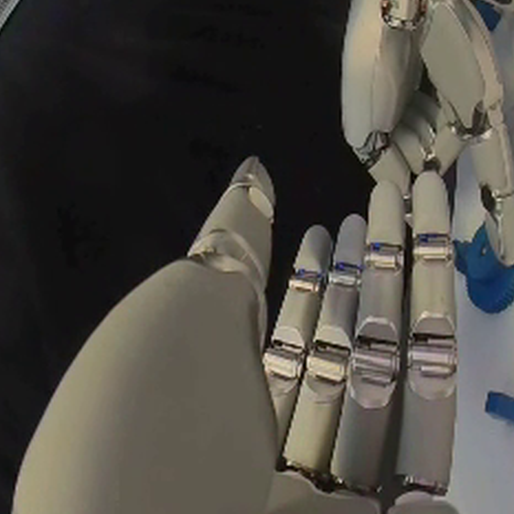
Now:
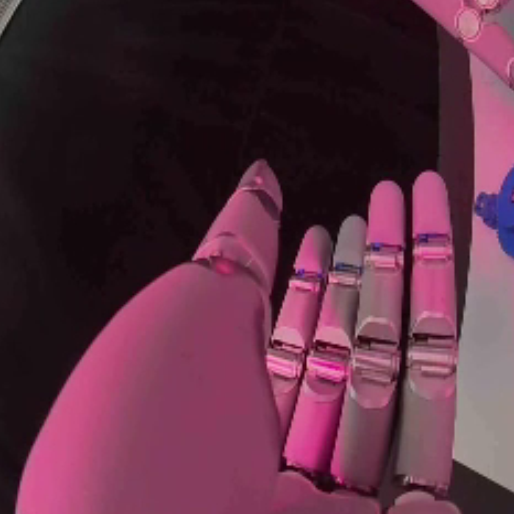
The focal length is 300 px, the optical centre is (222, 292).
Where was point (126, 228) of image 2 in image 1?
[118, 228]
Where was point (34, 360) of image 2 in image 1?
[21, 350]
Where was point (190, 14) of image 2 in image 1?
[193, 20]
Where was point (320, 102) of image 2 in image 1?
[314, 121]
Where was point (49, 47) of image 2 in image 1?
[52, 38]
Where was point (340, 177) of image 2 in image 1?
[329, 196]
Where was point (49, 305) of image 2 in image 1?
[39, 297]
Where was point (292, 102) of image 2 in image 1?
[286, 118]
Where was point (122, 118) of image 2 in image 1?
[120, 118]
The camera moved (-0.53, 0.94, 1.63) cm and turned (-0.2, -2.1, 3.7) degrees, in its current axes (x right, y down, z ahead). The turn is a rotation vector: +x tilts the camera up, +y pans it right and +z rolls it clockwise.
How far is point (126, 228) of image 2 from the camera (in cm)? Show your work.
In image 1: (118, 228)
Lens distortion: too large to triangulate
Depth by eye ≈ 60.7 cm
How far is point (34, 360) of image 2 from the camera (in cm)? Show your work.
In image 1: (21, 350)
Lens distortion: too large to triangulate
Depth by eye ≈ 61.8 cm
